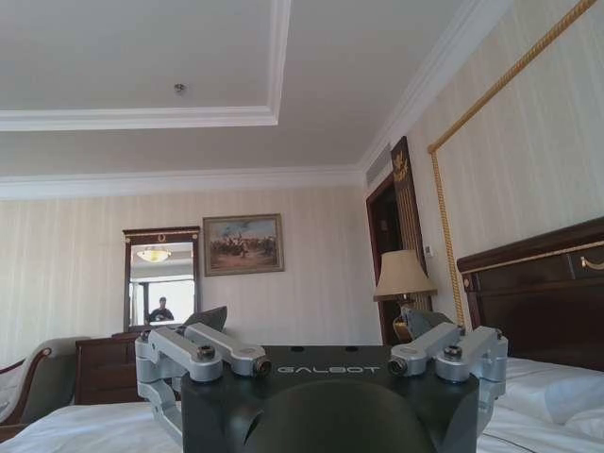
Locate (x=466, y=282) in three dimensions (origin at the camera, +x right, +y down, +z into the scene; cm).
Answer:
(93.1, 29.8, 202.9)

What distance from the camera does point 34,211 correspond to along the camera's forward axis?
142.00 inches

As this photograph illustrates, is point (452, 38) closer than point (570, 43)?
No

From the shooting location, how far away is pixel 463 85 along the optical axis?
208.6 centimetres

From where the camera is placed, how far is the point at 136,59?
91.82 inches

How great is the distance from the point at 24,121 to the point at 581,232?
351.8 cm

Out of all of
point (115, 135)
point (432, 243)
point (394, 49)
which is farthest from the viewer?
point (115, 135)

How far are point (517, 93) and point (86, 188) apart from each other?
3.748 metres

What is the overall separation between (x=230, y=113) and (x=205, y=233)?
4.246 feet

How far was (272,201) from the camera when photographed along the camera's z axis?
12.778 feet

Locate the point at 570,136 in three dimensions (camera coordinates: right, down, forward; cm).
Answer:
(104.9, -35.5, 141.0)

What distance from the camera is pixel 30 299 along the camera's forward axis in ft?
11.227

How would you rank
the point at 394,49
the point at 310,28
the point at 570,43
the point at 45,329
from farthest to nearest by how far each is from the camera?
the point at 45,329, the point at 394,49, the point at 310,28, the point at 570,43

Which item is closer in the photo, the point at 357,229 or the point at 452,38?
the point at 452,38

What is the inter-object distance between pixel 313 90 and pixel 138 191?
2.168 meters

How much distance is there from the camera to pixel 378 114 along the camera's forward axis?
303.1 centimetres

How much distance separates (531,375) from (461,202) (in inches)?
44.43

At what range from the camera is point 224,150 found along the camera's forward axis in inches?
135.37

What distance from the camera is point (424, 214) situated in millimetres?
2659

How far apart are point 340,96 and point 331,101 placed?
3.06 inches

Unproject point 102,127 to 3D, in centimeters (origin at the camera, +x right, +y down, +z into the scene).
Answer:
(-151.9, -78.5, 285.7)

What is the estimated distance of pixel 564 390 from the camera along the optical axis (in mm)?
1118

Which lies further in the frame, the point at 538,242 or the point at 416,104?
the point at 416,104
